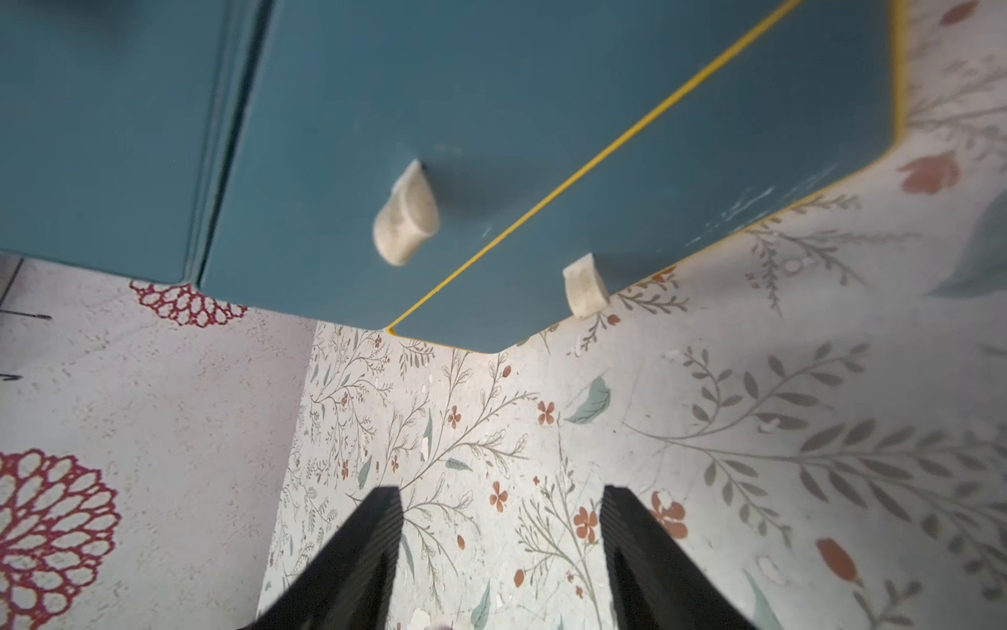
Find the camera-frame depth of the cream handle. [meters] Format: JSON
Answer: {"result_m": 0.080}
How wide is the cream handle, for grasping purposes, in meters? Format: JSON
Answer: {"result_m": 0.019}
